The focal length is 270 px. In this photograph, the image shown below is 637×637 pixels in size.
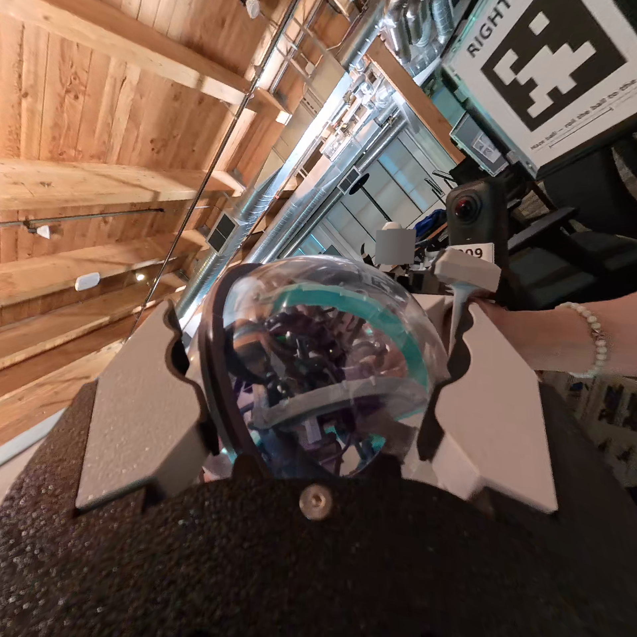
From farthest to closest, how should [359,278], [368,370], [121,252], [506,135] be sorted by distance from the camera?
1. [121,252]
2. [506,135]
3. [359,278]
4. [368,370]

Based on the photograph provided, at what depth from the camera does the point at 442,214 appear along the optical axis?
8.480ft

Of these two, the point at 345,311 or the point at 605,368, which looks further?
the point at 605,368

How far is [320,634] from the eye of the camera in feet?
0.120

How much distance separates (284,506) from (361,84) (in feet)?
14.281

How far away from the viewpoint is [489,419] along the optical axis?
0.070 meters

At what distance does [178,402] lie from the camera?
0.074 m

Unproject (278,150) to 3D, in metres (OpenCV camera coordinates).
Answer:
(-0.513, -2.170, 3.458)

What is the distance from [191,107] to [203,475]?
387.4cm

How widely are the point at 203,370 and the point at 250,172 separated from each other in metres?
4.894

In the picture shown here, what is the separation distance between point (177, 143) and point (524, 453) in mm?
4074

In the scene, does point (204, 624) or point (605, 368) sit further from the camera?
point (605, 368)

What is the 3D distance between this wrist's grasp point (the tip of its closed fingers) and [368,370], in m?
0.053

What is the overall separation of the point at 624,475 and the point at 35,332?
5.425 meters

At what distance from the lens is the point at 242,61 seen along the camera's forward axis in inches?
114.30

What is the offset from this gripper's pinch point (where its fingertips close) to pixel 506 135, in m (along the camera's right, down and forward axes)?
(0.380, -0.355, 0.388)

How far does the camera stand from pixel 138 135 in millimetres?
2720

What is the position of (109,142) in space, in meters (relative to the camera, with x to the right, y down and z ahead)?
(-2.002, -1.687, 2.561)

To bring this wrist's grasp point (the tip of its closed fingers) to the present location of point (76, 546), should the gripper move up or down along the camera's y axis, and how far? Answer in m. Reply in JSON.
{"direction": "down", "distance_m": 0.055}

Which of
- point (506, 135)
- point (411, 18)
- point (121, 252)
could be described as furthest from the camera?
point (121, 252)

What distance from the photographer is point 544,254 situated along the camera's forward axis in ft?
3.685

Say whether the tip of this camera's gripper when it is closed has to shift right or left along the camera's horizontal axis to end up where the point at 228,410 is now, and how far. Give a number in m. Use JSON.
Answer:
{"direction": "left", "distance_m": 0.034}

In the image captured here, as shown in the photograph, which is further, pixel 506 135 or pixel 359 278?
pixel 506 135

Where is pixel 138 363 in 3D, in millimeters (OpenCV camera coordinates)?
(-58, 14, 86)

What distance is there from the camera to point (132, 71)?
2236mm

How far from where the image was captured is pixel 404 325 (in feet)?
0.437
